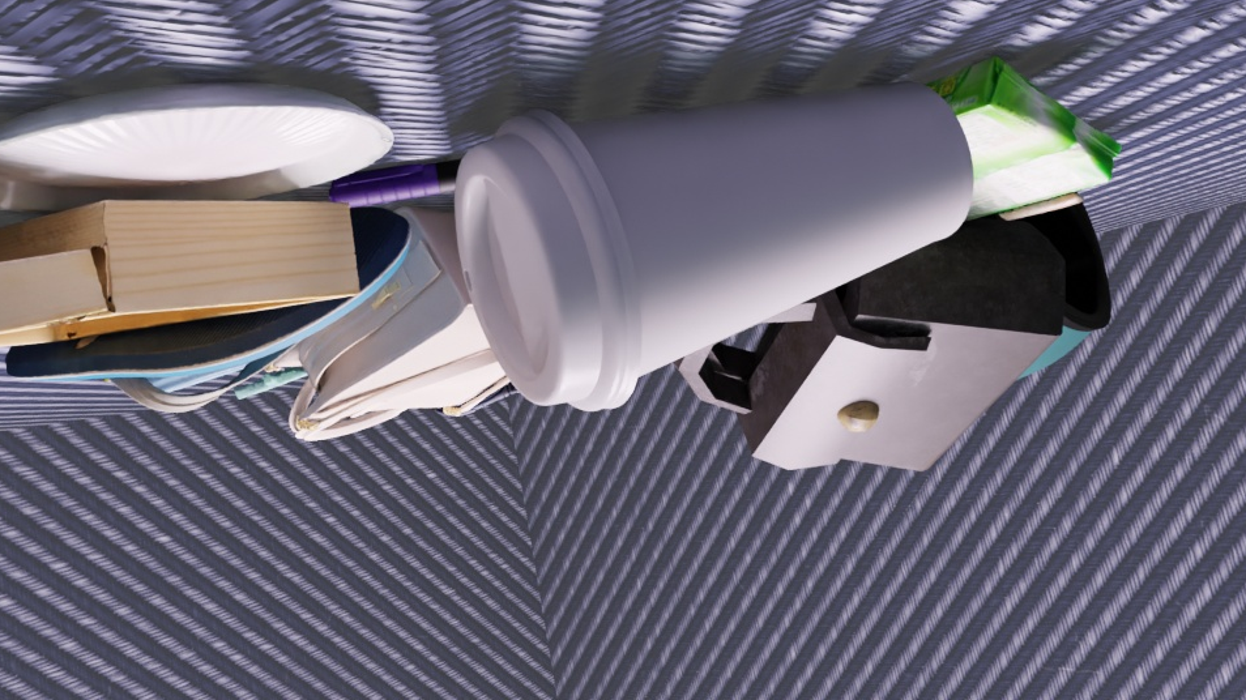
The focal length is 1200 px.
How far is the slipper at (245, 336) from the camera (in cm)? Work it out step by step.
Opposite edges: (11, 375), (401, 216)
Actual size parallel to the image plane ≈ 23.7 cm
Size in the image = √((401 − 11)² + (375 − 216)²) = 421 px
Distance = focal length × actual size ÷ size in the image = 1200 × 23.7 ÷ 421 = 67.6 cm
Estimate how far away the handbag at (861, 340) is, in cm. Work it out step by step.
Opposite edges: (705, 402), (1049, 241)
Actual size parallel to the image plane ≈ 23.0 cm
Size in the image = √((1049 − 705)² + (402 − 241)²) = 380 px
Distance = focal length × actual size ÷ size in the image = 1200 × 23.0 ÷ 380 = 72.6 cm
